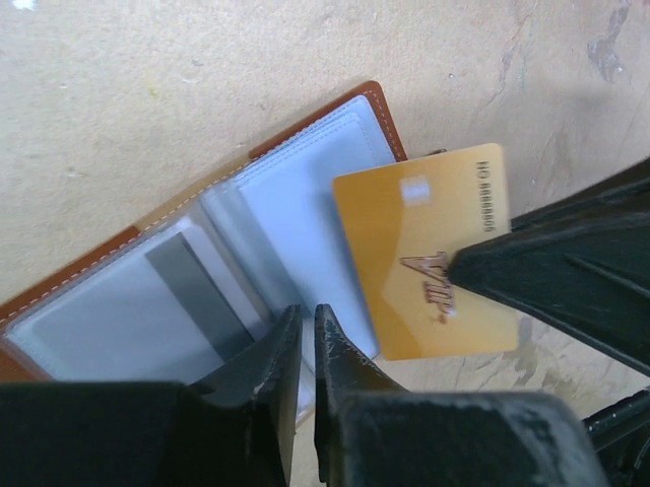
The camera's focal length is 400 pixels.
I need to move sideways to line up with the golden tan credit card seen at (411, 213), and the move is 4 cm right.
